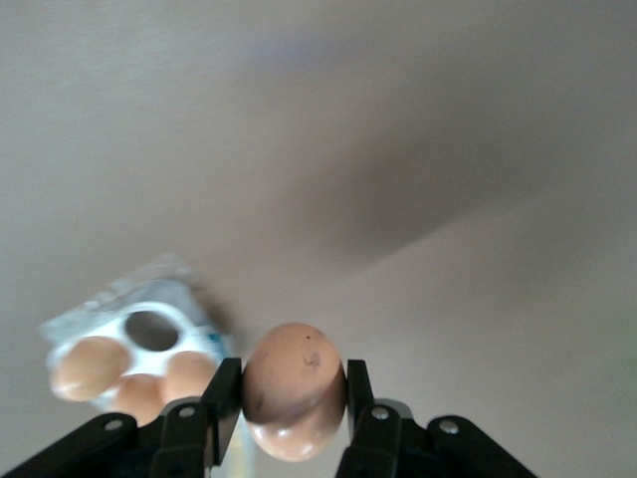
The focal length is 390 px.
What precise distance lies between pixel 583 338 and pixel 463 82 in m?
0.26

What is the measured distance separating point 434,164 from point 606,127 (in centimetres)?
11.7

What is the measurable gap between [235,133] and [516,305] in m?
0.26

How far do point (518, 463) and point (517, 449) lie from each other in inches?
15.75

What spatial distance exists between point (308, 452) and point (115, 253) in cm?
20.3

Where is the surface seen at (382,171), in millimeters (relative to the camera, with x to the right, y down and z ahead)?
(41, -46, 256)

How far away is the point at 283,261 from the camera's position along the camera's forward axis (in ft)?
0.93

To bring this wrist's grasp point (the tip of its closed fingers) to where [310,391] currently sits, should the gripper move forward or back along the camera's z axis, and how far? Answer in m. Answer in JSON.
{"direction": "back", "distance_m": 0.024}

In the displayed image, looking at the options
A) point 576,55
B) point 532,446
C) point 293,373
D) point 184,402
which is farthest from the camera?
point 532,446

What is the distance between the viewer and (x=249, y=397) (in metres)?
0.14

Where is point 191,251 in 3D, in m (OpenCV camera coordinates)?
(-0.092, 0.008, 0.273)

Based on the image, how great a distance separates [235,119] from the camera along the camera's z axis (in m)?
0.23

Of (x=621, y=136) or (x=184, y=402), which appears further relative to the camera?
(x=621, y=136)

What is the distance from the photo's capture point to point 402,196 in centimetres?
26.6

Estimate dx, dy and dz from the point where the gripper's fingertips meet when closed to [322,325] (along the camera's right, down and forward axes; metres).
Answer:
(0.013, 0.009, 0.150)

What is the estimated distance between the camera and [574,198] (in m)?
0.28

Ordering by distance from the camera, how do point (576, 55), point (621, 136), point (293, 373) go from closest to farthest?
point (293, 373), point (576, 55), point (621, 136)

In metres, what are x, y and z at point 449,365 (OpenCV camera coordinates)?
(0.116, 0.113, 0.346)

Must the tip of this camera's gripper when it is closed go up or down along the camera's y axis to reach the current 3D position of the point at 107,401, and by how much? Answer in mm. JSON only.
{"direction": "down", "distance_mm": 50}

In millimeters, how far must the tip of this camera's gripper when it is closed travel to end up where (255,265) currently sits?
131

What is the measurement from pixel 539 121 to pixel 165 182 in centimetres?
24.6

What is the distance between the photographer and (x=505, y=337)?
0.34 m

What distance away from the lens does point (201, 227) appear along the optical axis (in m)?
0.27

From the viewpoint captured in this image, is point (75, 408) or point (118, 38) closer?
point (118, 38)

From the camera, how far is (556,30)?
224mm

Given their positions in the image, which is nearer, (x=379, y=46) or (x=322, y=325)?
(x=379, y=46)

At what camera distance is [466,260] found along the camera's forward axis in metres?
0.29
